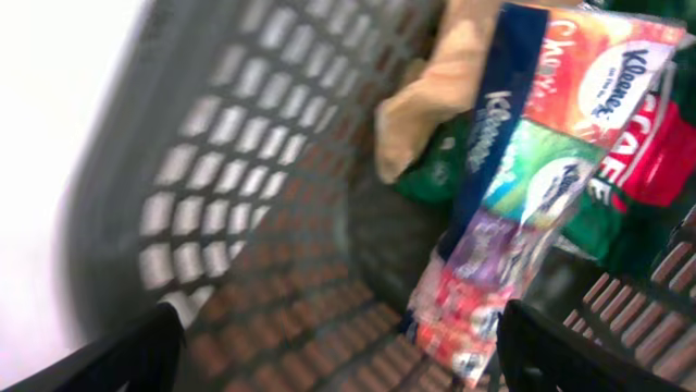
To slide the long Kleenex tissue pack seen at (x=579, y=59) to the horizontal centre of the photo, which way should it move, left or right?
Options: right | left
left
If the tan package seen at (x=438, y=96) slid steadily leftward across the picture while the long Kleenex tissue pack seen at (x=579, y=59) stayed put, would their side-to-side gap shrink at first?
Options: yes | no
no
